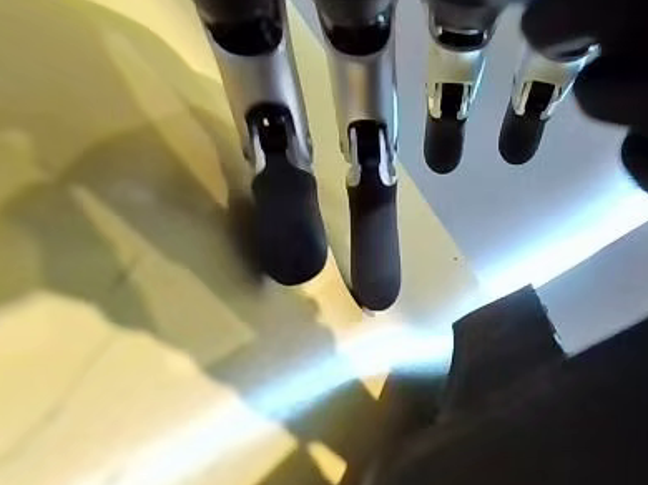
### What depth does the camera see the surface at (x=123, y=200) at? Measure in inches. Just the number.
3.8

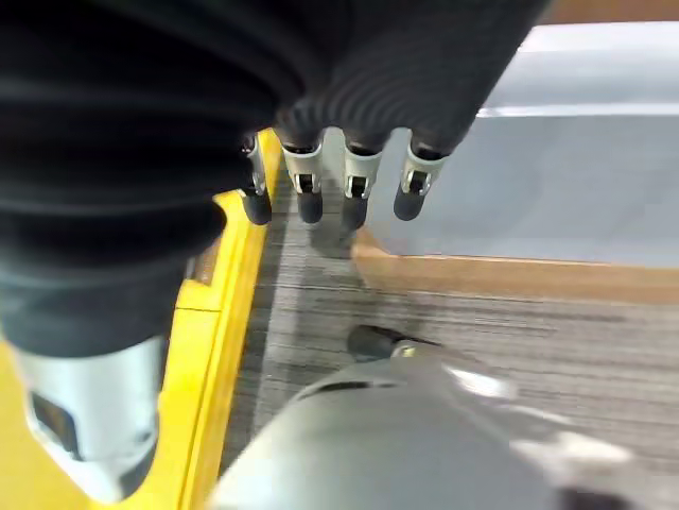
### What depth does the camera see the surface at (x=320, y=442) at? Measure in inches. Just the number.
4.2

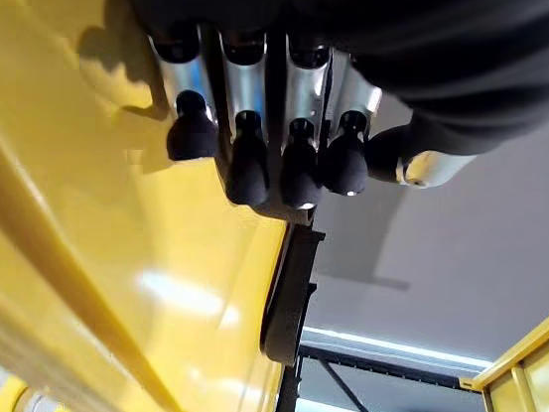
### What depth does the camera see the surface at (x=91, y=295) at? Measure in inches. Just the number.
3.7

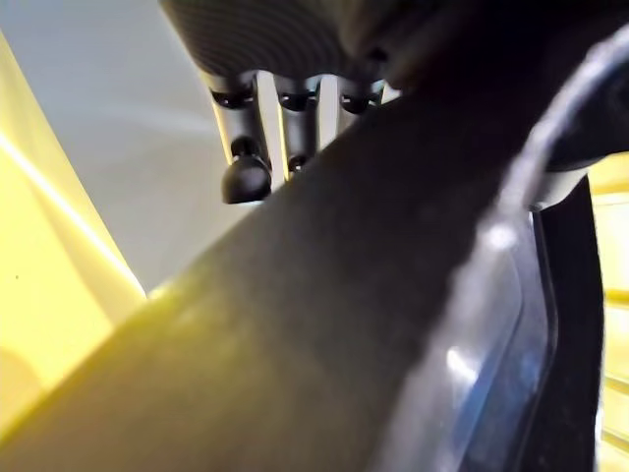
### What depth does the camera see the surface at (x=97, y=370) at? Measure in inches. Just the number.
4.3

